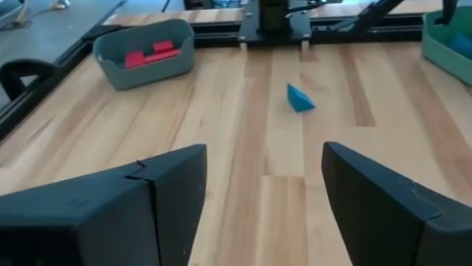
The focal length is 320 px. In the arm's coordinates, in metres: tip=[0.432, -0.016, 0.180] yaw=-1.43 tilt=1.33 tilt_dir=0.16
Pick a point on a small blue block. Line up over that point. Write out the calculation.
Small blue block: at (299, 99)
Going straight down, the gripper lands: below the image
Offset right in the image ≈ 0.061 m
Offset up in the image ≈ 0.271 m
Image right, in the arm's axes = (cos(yaw), sin(yaw)) = (cos(-1.43), sin(-1.43)) = (0.140, -0.990)
Image up, in the arm's axes = (-sin(yaw), cos(yaw)) = (0.990, 0.140)
Move = offset right × image right + offset up × image up = 0.061 × (0.140, -0.990) + 0.271 × (0.990, 0.140) = (0.277, -0.022) m
Goal = tip + move = (0.432, -0.016) + (0.277, -0.022) = (0.709, -0.038) m
Distance to move = √(0.277² + (-0.022)²) = 0.278 m
Lined up before moving (within 0.02 m)? 0.278 ≥ 0.02, so no
